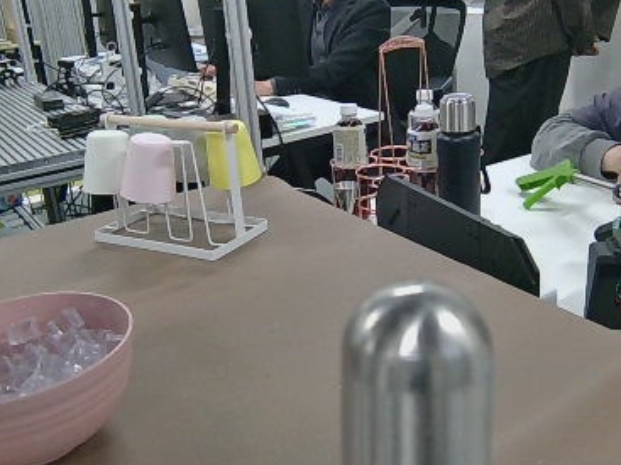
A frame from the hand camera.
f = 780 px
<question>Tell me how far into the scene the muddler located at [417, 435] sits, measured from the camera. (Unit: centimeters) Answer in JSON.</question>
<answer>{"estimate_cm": 9.4}</answer>
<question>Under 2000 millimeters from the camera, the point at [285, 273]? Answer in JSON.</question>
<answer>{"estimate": true}</answer>
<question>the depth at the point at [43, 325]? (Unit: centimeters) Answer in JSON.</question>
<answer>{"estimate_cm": 77.2}</answer>
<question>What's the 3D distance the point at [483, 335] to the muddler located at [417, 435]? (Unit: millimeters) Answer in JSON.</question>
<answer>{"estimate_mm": 15}</answer>
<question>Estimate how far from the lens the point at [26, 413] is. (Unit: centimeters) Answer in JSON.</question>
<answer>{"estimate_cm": 60.3}</answer>
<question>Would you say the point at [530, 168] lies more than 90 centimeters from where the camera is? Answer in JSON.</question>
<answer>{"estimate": true}</answer>
